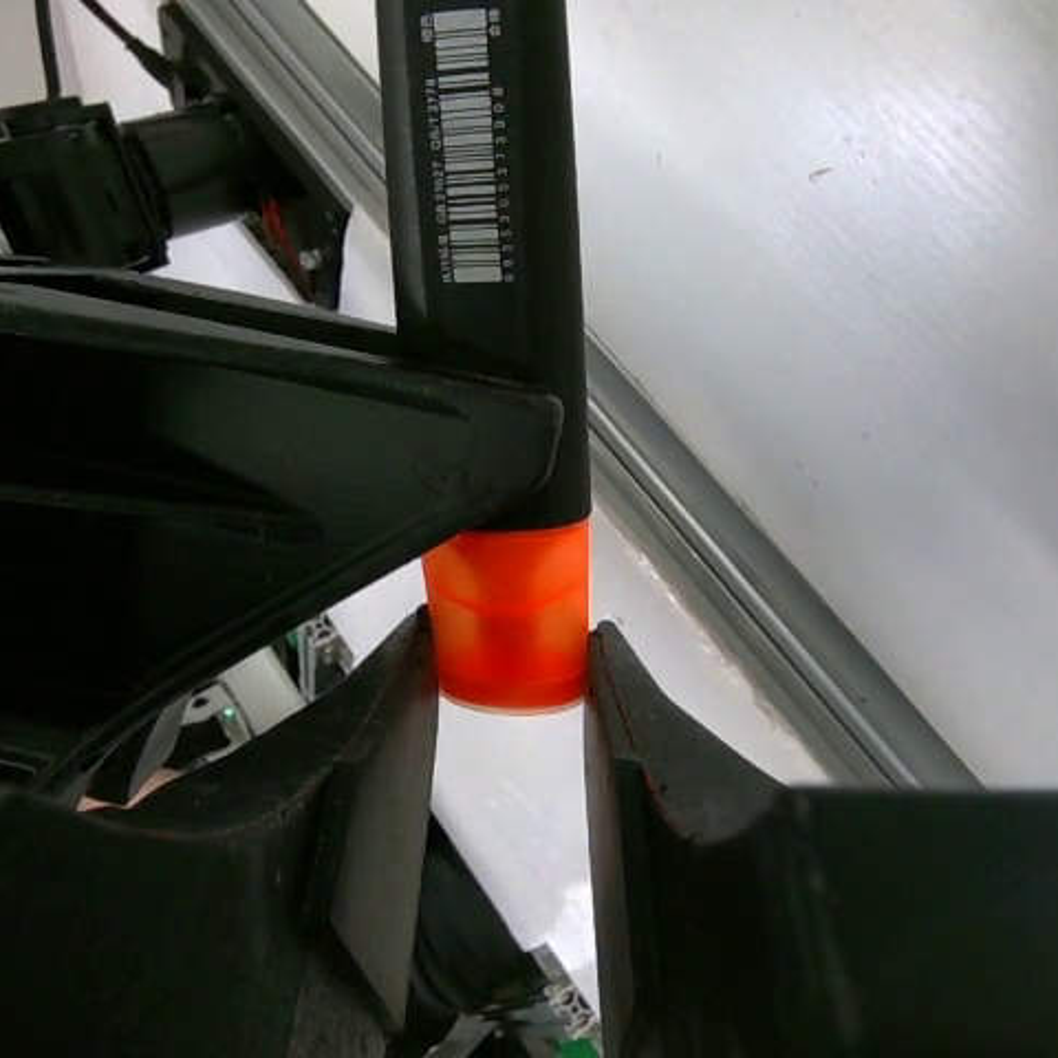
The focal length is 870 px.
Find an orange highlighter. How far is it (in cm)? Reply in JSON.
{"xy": [474, 76], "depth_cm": 10.2}
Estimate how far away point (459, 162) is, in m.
0.10
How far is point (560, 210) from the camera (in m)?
0.11
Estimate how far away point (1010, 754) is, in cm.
25.7
